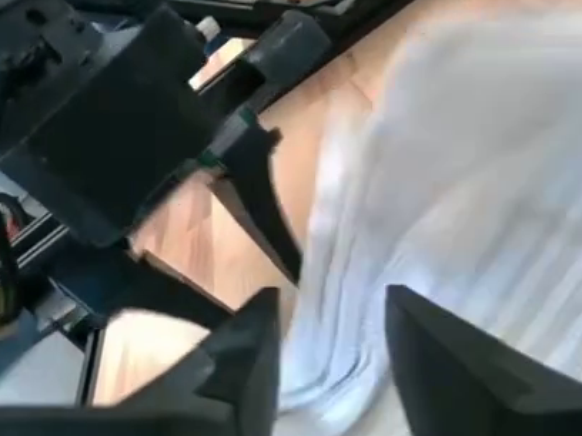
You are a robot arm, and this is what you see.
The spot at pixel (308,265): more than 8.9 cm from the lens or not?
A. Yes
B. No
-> A
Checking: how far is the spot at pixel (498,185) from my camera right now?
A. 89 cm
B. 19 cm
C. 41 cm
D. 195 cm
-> B
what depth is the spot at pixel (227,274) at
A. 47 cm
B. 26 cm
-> B
